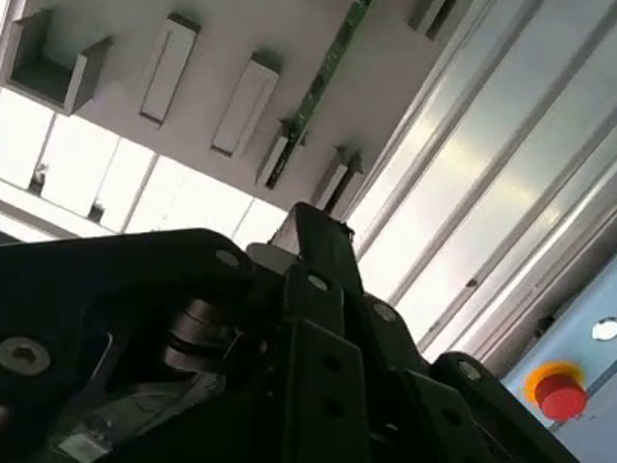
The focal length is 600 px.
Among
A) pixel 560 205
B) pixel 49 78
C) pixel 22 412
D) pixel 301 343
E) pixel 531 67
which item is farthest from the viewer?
pixel 560 205

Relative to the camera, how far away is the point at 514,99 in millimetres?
348

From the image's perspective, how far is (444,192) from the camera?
0.374m

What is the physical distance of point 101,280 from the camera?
0.094m

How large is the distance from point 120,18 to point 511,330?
1.037 feet

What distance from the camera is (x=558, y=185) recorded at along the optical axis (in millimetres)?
372

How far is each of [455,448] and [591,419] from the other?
38.0 centimetres

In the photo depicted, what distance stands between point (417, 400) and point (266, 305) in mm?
38

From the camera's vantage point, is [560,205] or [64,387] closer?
[64,387]

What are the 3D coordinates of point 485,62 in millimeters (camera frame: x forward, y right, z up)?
(339, 95, 91)

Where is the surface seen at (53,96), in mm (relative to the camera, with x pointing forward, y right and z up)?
(302, -129, 68)

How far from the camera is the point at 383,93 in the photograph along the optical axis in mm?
338

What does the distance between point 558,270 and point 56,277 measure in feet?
1.219

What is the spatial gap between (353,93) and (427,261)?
0.124 meters

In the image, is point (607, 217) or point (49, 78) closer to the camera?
point (49, 78)

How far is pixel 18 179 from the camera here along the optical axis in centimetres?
36.5

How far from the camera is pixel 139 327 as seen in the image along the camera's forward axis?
0.347 ft

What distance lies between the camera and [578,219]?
1.250 ft

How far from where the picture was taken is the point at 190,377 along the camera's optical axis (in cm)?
11.5

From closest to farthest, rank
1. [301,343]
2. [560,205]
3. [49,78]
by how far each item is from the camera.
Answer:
[301,343]
[49,78]
[560,205]

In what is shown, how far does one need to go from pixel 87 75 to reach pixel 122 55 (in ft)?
0.097

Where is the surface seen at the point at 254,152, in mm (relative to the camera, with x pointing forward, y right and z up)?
(350, -31, 45)
